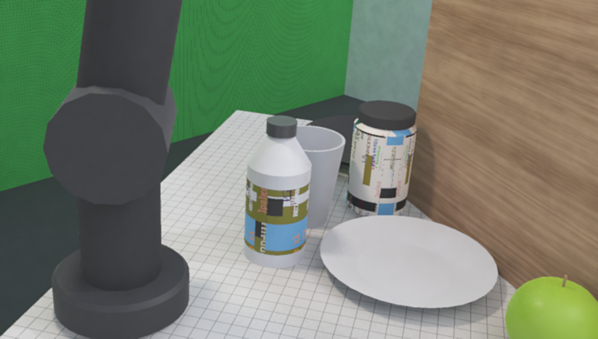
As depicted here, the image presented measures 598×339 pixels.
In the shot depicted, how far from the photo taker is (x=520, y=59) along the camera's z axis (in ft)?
2.11

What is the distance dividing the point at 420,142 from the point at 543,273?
230 mm

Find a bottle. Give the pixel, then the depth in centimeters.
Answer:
(277, 197), 65.3 centimeters

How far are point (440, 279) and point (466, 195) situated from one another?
0.357ft

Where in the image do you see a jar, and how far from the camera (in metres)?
(381, 158), 0.760 metres

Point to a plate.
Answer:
(408, 261)

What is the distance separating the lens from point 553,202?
0.62 meters

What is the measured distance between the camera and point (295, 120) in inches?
25.95

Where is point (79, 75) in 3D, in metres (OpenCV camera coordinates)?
(-0.166, -0.070, 0.513)

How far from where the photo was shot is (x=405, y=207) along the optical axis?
0.83 metres

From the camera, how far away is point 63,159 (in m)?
0.50

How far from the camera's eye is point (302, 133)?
0.79 m

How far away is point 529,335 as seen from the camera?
1.785 feet

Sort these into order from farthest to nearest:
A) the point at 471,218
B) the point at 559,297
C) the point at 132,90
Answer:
1. the point at 471,218
2. the point at 559,297
3. the point at 132,90

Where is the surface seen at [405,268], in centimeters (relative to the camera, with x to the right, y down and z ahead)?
(10.8, 10.1, 69.4)

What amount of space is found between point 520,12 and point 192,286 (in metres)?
0.40

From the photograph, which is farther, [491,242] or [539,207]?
[491,242]

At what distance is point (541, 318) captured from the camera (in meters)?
0.54

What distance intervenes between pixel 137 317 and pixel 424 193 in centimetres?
39.4

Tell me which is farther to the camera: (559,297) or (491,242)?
(491,242)
